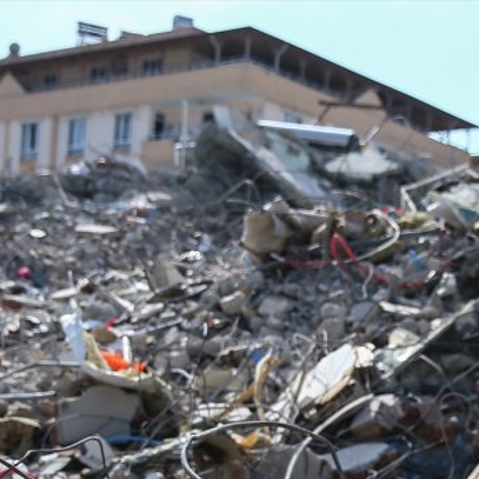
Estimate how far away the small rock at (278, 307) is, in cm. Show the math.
Edge pixels: (258, 306), (294, 306)
Real size ≈ 34.3 cm
Size in pixels = 294 - 258 = 36 px
Focal length ≈ 1260 px
Depth = focal length · real size / size in pixels = 1260 · 34.3 / 36 = 1200.5 cm
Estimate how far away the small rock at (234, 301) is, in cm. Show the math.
Edge pixels: (219, 303), (250, 303)
Real size ≈ 29.9 cm
Size in pixels = 250 - 219 = 31 px
Depth = focal length · real size / size in pixels = 1260 · 29.9 / 31 = 1215.3 cm
